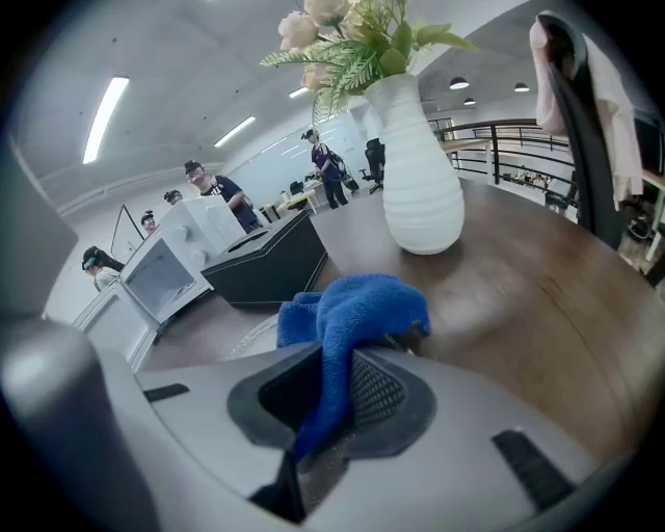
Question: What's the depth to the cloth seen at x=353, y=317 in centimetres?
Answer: Depth: 9.7 centimetres.

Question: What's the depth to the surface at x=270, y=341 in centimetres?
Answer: Depth: 17.1 centimetres.

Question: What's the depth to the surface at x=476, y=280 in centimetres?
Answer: Depth: 13.1 centimetres.

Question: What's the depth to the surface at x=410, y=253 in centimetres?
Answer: Depth: 20.7 centimetres.

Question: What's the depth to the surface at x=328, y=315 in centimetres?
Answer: Depth: 10.5 centimetres.

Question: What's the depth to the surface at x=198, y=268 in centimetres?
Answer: Depth: 34.6 centimetres.

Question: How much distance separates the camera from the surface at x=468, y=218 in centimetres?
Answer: About 21.1 centimetres.

